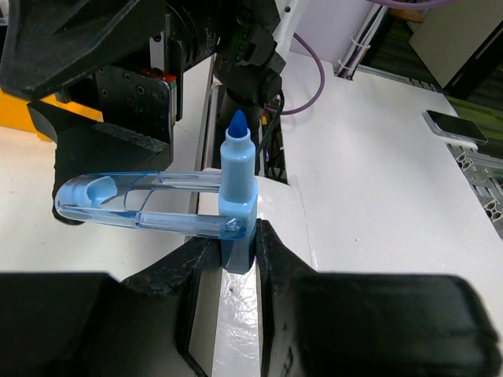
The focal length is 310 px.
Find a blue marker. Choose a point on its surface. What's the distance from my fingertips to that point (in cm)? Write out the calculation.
Where the fingertips would meet: at (238, 225), depth ≈ 14.9 cm
Blue marker: at (238, 196), depth ≈ 10.5 cm
Forward = object depth − fingertip depth = 10.5 − 14.9 = -4.4 cm
Right of the fingertips ≈ 0.2 cm
Down from the fingertips ≈ -1.5 cm
Distance = √(forward² + right² + down²) = √((-4.4)² + 0.2² + (-1.5)²) = 4.7 cm
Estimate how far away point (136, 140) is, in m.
0.190
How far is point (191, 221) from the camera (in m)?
0.109
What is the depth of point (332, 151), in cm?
54.3
